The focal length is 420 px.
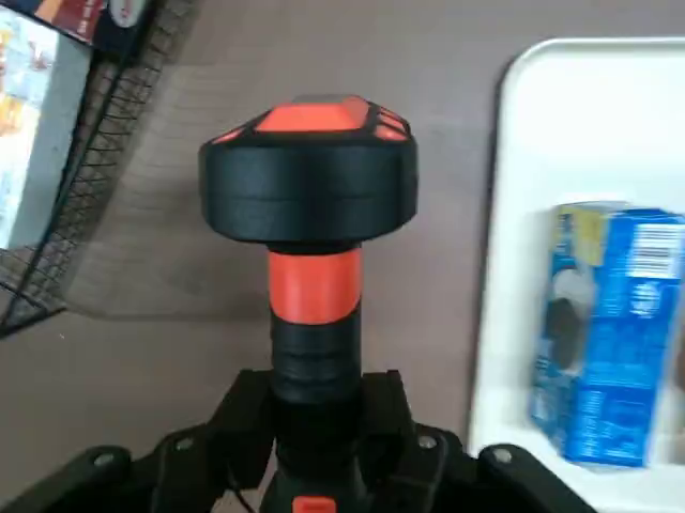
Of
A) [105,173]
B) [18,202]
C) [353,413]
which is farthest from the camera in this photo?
[105,173]

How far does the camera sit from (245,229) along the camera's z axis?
9.1 cm

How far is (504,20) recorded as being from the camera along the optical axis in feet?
0.920

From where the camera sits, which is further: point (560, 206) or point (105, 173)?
point (105, 173)

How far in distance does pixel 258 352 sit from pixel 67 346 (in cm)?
17.5

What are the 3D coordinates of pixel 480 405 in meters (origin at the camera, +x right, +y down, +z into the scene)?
(0.112, 0.121, 0.344)

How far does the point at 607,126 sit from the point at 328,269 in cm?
28.2

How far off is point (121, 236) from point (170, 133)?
96mm

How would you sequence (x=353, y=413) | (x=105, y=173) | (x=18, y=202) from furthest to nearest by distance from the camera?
(x=105, y=173) > (x=18, y=202) > (x=353, y=413)

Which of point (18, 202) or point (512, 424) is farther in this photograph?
point (512, 424)

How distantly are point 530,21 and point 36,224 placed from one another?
15.04 inches

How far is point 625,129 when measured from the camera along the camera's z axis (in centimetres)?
28.9

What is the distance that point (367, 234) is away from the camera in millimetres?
92

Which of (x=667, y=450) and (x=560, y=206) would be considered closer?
(x=560, y=206)

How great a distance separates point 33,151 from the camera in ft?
0.913

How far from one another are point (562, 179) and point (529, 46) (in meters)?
0.095

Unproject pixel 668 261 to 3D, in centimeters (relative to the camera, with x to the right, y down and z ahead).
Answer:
(19.8, 0.0, 25.1)

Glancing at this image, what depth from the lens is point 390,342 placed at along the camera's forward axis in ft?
1.114

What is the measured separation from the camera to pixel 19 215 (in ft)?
0.944

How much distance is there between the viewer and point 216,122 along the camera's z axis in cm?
31.2

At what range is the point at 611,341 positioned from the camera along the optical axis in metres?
0.266

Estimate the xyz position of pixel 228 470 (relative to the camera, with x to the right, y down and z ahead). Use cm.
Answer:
(-3.1, 5.6, 10.9)

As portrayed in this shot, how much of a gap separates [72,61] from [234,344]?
23.9 cm
